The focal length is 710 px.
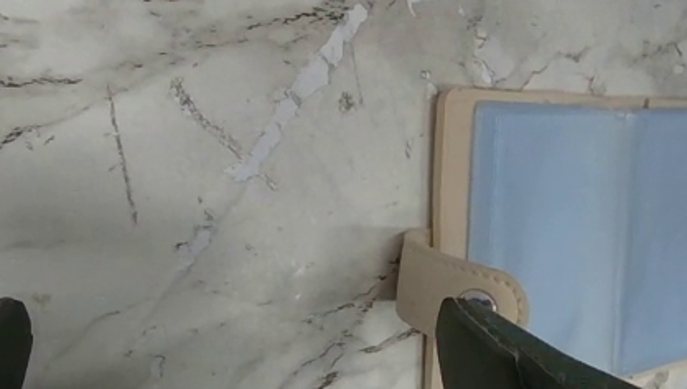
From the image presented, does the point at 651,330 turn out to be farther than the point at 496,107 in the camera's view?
Yes

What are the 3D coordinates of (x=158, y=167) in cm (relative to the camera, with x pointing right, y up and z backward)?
(-4.4, 0.6, -16.5)

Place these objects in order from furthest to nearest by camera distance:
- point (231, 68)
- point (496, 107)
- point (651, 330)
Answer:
point (651, 330) > point (496, 107) > point (231, 68)

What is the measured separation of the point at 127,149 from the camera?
16.0 centimetres

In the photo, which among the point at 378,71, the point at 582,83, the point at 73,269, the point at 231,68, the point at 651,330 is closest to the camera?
the point at 73,269

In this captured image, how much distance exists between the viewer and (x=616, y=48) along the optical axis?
0.263 metres

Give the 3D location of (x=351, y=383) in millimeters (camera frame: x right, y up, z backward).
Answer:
(2, -54, -204)

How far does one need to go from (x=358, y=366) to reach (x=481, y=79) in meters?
0.095

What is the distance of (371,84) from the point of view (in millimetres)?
200

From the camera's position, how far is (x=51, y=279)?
15.2cm

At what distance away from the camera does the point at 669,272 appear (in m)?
0.278

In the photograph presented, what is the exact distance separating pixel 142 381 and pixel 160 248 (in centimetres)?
3.3

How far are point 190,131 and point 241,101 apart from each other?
0.016 metres

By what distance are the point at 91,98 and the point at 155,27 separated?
0.074ft

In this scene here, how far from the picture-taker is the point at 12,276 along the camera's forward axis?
0.147 metres

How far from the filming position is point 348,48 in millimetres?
195

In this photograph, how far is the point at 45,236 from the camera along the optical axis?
150mm

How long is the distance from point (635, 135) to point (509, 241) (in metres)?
0.068

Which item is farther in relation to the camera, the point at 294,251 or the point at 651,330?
the point at 651,330

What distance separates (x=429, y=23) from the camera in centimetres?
21.1

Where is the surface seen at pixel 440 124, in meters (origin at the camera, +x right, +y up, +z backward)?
(0.028, 0.020, -0.214)

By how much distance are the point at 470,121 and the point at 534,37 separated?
0.133 ft

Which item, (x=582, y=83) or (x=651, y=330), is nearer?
(x=582, y=83)
